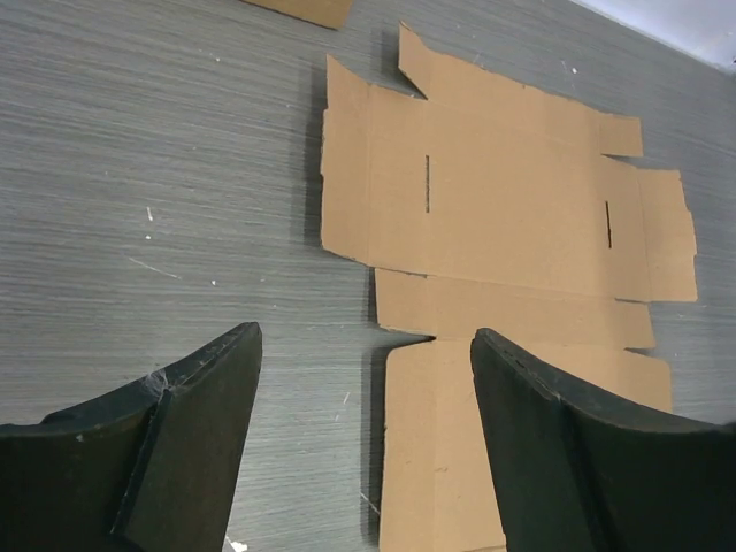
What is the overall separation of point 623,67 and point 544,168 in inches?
9.73

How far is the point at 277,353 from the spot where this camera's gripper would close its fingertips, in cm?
21.3

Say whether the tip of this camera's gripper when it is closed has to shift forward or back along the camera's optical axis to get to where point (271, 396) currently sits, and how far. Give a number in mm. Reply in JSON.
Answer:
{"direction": "forward", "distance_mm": 190}

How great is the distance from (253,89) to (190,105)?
5.5 centimetres

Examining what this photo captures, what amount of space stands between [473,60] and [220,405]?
494 millimetres

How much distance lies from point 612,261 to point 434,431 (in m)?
0.312

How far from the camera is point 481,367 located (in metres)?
0.136

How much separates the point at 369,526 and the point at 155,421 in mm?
327

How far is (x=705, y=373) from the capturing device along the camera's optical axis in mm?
571

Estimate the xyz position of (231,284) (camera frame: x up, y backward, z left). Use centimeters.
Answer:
(-0.5, -34.2, 10.4)

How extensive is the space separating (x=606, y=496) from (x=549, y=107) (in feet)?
1.814

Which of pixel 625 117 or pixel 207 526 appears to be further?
pixel 625 117

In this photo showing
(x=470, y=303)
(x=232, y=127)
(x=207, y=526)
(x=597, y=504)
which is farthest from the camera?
(x=470, y=303)

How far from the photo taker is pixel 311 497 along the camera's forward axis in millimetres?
338

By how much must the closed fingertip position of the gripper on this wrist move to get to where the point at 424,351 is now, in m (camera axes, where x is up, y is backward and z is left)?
(-0.048, -0.251, -0.052)

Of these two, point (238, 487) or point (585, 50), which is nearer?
point (238, 487)

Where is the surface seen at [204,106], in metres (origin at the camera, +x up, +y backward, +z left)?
(0.137, -0.357, 0.131)

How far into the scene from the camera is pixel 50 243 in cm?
29.7

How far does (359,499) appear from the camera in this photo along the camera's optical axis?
35.3 centimetres

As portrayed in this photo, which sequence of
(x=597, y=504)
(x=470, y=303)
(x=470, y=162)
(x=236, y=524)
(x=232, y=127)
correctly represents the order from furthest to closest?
(x=470, y=162) > (x=470, y=303) > (x=232, y=127) > (x=236, y=524) > (x=597, y=504)

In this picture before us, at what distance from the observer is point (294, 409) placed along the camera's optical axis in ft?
1.132

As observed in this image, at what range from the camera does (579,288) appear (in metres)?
0.499

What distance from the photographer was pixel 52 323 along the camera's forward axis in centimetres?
28.9

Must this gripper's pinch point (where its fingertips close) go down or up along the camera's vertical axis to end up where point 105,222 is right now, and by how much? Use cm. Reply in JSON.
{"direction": "up", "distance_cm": 5.6}

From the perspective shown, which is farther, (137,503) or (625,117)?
(625,117)

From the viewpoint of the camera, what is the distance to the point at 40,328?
28.6 centimetres

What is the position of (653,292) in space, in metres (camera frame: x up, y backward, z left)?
(-0.018, -0.555, -0.355)
